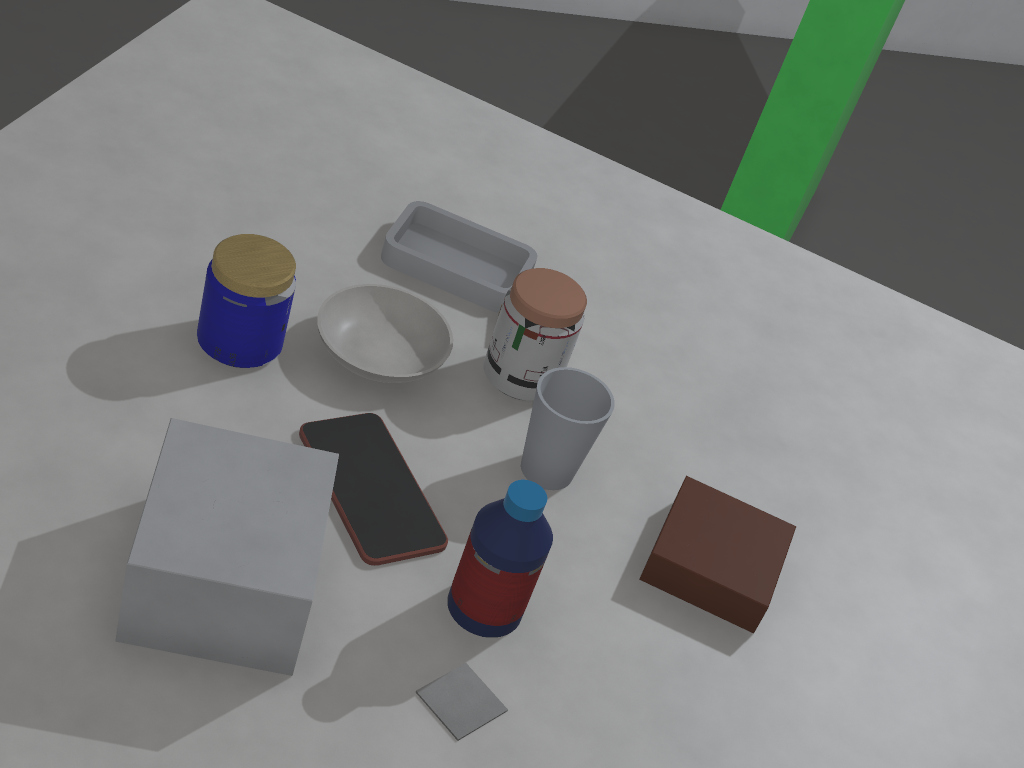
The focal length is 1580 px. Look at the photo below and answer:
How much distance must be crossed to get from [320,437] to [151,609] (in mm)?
260

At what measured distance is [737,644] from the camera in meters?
1.283

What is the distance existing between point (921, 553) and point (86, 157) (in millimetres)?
868

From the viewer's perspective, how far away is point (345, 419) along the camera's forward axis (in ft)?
4.413

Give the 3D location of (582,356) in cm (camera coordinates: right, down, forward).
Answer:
(6.7, -2.6, 150.0)

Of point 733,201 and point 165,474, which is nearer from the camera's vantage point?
point 165,474

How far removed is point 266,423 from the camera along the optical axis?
1.329 m

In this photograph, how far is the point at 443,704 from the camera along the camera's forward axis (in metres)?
1.163

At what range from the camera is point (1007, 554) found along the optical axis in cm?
144.8

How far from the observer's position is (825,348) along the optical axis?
1609mm

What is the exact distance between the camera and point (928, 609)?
1.369 meters

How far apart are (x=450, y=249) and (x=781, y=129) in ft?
4.416

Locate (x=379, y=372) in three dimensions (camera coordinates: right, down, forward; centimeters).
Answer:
(-11.4, -1.0, 136.6)

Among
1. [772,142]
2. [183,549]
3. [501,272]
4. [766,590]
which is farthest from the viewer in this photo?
[772,142]

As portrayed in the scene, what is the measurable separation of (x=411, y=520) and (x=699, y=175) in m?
2.442

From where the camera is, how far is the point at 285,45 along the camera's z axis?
1765 millimetres

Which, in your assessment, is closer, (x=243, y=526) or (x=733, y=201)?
(x=243, y=526)

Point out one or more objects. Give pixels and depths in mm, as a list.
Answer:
- bottle (501, 562): 1165 mm
- phone (376, 490): 1294 mm
